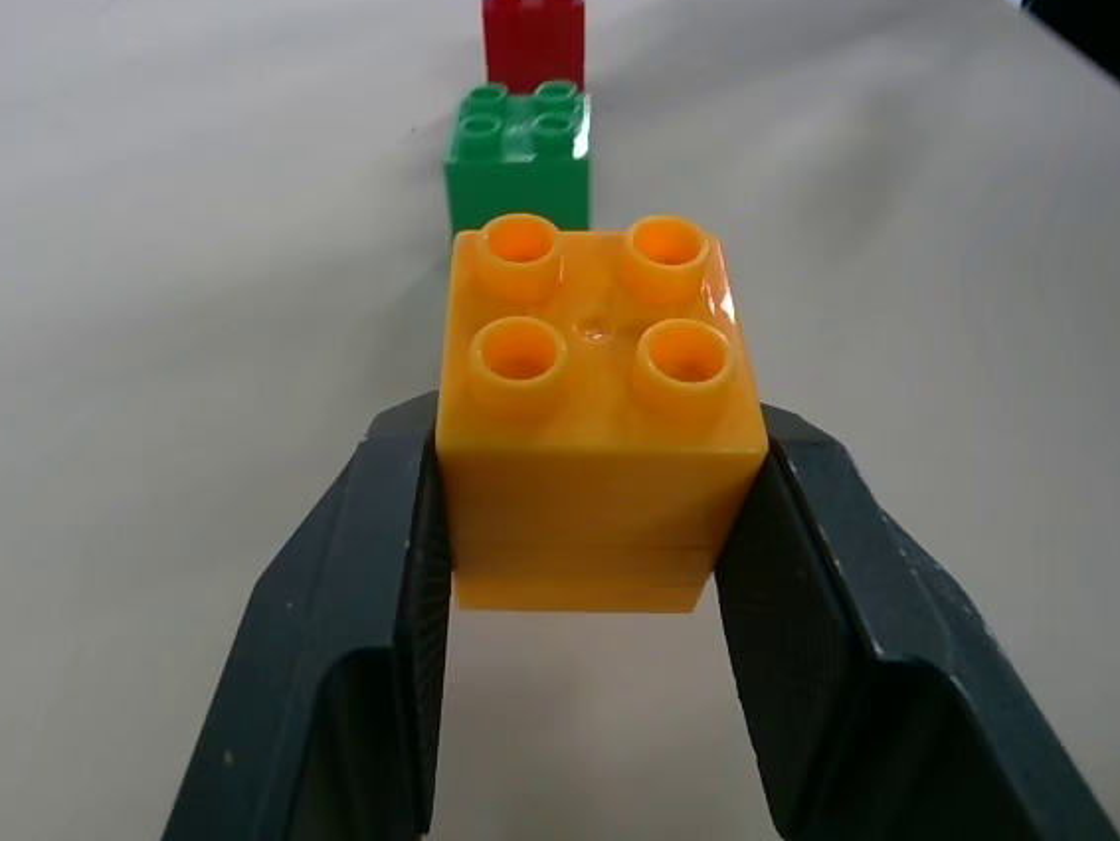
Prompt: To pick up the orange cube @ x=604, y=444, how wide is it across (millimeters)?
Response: 32 millimeters, roughly.

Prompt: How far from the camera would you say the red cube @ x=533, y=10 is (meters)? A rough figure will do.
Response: About 0.24 meters.

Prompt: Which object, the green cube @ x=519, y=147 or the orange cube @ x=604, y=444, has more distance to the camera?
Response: Looks like the green cube.

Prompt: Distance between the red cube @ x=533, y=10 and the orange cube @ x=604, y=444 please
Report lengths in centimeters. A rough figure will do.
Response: About 21 centimeters, straight-line.

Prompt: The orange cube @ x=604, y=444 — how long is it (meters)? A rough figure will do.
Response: That's around 0.05 meters.

